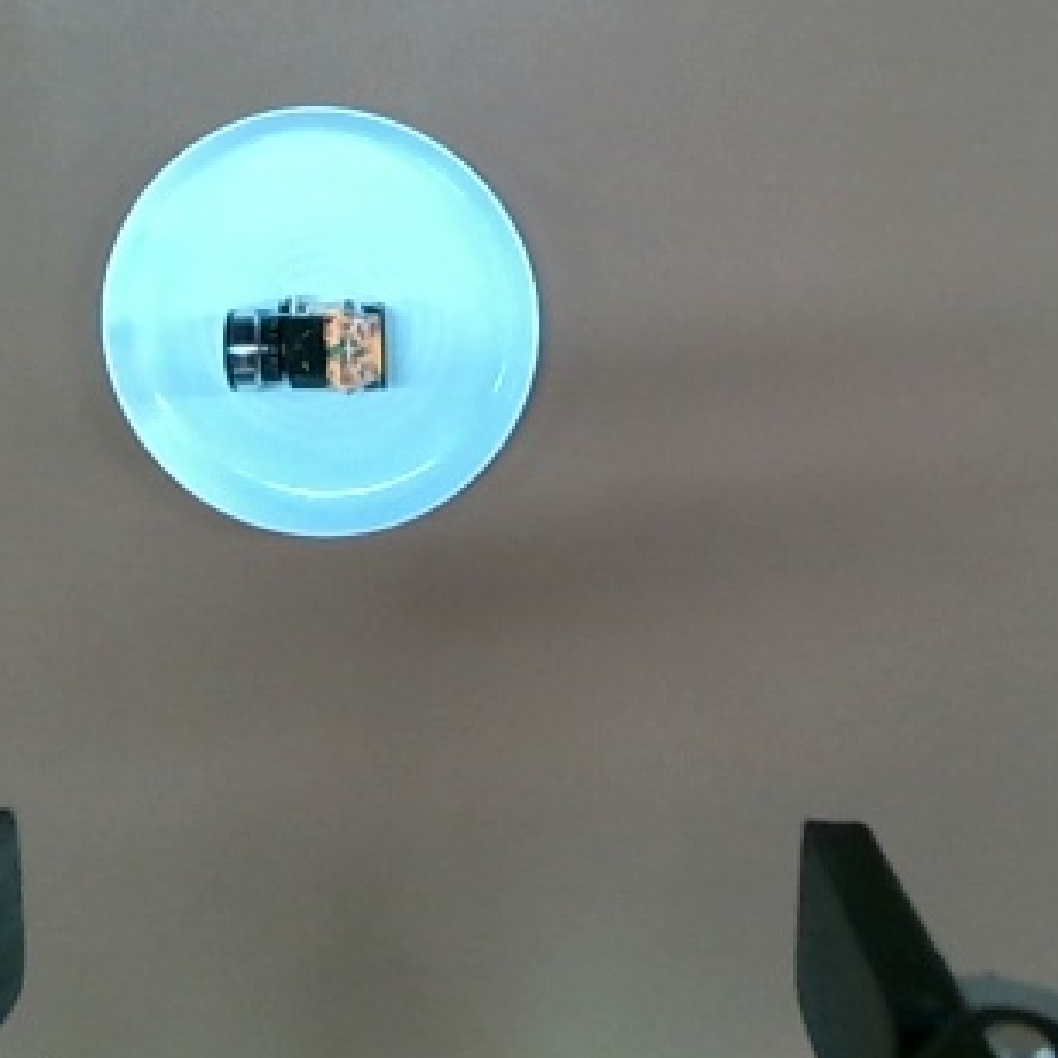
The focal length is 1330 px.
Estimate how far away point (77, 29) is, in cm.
55.6
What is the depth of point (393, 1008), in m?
0.648
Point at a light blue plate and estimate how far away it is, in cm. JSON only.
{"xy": [314, 200], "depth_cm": 57.0}
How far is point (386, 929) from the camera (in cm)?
63.9
